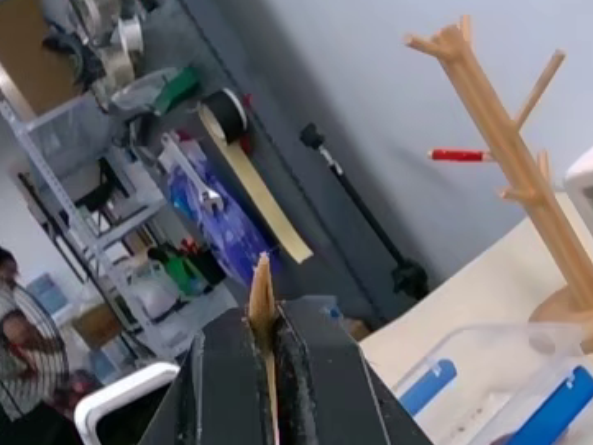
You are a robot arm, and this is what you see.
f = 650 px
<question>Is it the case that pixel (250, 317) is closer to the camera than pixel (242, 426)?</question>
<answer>no</answer>
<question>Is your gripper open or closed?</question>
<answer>Closed, or nearly so</answer>
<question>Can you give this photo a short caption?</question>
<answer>Robot gripper near a wooden peg rack in a cluttered workshop</answer>
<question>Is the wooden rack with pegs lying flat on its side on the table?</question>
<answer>No, it's upright on its base</answer>
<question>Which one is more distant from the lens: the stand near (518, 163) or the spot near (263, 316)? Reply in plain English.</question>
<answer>the stand</answer>
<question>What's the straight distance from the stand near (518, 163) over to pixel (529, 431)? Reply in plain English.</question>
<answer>It's about 10.4 inches.</answer>
